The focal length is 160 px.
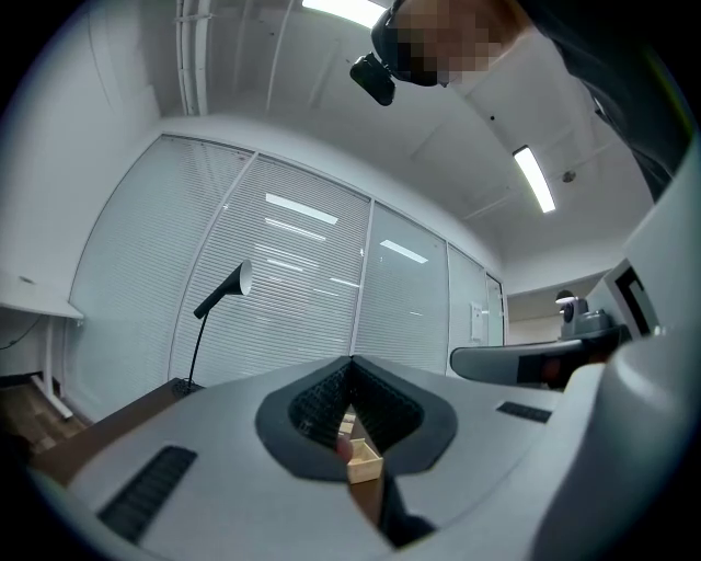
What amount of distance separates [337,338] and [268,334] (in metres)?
0.434

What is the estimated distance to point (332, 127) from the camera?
1482 mm

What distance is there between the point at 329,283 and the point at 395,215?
1001 mm

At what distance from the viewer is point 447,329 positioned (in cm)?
153.7

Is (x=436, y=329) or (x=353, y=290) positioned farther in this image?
(x=436, y=329)

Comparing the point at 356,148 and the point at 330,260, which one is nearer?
the point at 330,260

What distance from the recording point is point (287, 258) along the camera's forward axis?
3.371 feet

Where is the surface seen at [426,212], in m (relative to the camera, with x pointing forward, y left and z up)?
(1.820, -0.935, 0.816)

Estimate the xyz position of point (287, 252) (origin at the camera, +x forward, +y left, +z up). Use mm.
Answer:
(1035, 404, 174)

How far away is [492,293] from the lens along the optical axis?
2302mm

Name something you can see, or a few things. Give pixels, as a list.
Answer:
- holder (363,465)

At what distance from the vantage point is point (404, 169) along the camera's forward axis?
6.071 ft

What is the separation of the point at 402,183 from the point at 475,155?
136.9cm

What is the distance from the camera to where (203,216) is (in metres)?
0.829

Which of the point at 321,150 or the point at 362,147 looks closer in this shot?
the point at 321,150

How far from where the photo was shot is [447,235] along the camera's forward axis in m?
1.910

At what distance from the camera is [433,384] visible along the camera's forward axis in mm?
68

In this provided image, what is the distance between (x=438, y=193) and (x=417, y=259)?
134.7cm
